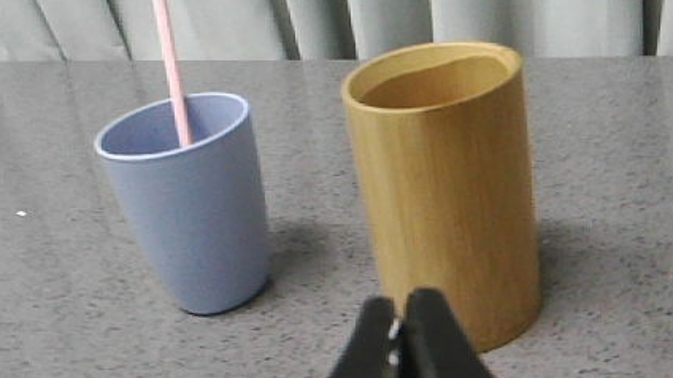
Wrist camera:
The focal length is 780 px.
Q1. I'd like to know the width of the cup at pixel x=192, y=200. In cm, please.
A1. 6.9

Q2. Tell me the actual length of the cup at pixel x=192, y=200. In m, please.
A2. 0.120

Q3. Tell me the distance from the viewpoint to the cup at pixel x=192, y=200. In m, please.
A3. 0.382

